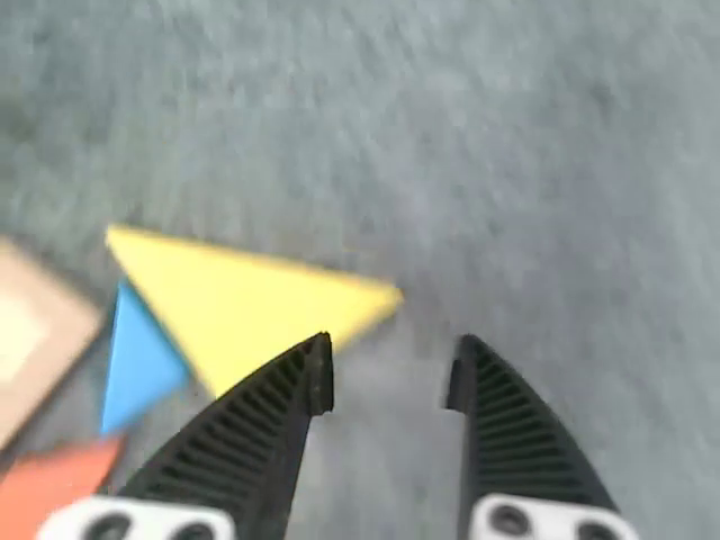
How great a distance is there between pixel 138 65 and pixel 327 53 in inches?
2.35

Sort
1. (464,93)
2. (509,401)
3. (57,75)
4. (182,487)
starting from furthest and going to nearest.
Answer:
(464,93) > (57,75) > (509,401) > (182,487)

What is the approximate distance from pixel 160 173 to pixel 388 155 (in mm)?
75

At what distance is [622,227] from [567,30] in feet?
0.251

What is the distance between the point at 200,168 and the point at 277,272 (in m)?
0.042

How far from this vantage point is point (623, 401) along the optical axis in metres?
0.203

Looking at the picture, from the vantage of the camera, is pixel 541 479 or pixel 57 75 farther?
pixel 57 75

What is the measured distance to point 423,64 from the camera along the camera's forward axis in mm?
177

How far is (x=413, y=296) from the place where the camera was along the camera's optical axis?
182 millimetres

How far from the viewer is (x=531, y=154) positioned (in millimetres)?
187

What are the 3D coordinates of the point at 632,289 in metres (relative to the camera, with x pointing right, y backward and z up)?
(0.103, -0.200, -0.008)

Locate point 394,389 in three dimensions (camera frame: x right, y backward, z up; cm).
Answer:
(0.9, -18.3, -4.3)

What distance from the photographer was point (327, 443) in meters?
0.180

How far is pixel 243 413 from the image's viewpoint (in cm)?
9.6

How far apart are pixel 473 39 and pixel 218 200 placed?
4.14 inches

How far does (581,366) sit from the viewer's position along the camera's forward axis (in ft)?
0.649

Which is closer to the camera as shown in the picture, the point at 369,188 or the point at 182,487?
the point at 182,487

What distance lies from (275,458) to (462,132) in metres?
0.135

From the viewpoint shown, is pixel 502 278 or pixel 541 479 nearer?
pixel 541 479

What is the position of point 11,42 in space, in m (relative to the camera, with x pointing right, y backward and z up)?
(-0.108, -0.151, 0.069)

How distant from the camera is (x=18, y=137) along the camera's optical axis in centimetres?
15.4

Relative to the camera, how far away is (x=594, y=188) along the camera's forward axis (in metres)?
0.193

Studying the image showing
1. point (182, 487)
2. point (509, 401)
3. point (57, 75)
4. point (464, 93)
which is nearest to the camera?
point (182, 487)
